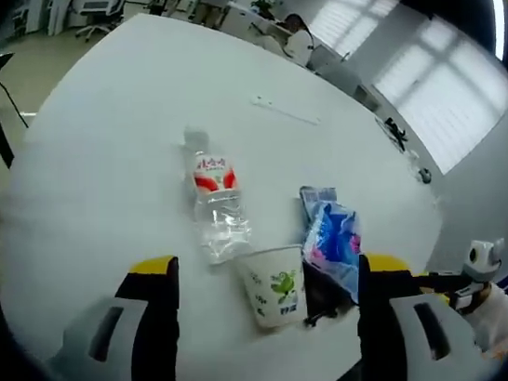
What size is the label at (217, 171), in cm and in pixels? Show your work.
Actual size ≈ 4.5 cm
Opposite edges: (193, 176), (233, 169)
Size in the image = √((233 - 193)² + (176 - 169)²) = 41 px
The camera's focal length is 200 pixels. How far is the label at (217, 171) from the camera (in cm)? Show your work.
Depth = focal length · actual size / size in the image = 200 · 4.5 / 41 = 22.0 cm
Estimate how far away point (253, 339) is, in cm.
16.2
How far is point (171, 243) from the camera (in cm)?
18.9
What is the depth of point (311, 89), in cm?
82.8
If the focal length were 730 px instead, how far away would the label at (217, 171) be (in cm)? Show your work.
Depth = focal length · actual size / size in the image = 730 · 4.5 / 41 = 80.1 cm
